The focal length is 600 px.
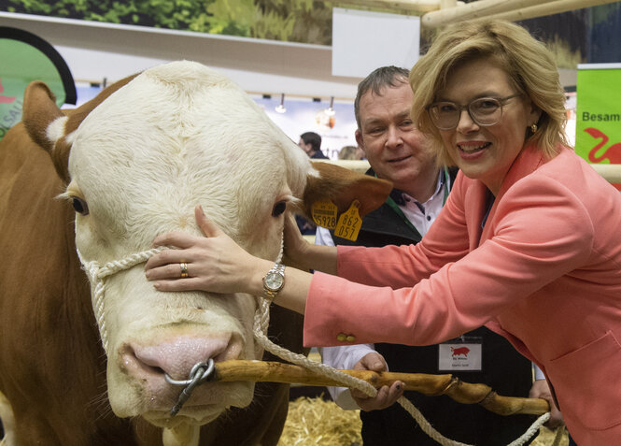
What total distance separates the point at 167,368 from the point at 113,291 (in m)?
0.40

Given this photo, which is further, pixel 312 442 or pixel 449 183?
pixel 312 442

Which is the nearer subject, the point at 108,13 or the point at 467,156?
the point at 467,156

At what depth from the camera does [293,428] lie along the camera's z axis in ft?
13.6

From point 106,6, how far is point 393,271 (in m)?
4.97

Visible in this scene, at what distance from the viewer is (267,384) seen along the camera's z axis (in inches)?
93.7

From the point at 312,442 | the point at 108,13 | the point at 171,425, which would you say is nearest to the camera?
the point at 171,425

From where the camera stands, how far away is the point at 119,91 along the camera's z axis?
1872mm

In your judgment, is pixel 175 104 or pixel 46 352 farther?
pixel 46 352

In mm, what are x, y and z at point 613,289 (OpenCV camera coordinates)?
(798, 174, 1578)

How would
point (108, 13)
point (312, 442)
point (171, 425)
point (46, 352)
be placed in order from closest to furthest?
point (171, 425) → point (46, 352) → point (312, 442) → point (108, 13)

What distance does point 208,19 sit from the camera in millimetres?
6453

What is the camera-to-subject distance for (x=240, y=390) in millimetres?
1454

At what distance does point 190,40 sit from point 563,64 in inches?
192

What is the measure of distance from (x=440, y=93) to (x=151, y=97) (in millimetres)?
845

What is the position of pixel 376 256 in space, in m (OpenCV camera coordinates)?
(0.25, 0.13, 2.25)

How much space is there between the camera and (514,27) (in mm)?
1708

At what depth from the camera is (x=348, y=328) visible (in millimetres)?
1522

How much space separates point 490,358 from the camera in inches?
104

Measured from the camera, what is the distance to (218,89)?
1.85 m

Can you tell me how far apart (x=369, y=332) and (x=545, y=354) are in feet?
1.80

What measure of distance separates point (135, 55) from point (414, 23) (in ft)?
9.92

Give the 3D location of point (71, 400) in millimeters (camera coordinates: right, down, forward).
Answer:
(-832, 617, 2090)
